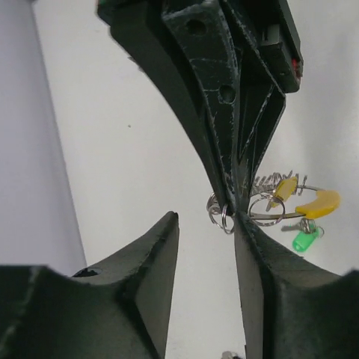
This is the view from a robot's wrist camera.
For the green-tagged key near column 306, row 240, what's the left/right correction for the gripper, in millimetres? Right by 141 mm
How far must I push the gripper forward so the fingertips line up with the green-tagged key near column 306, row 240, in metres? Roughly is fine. About 0.13 m
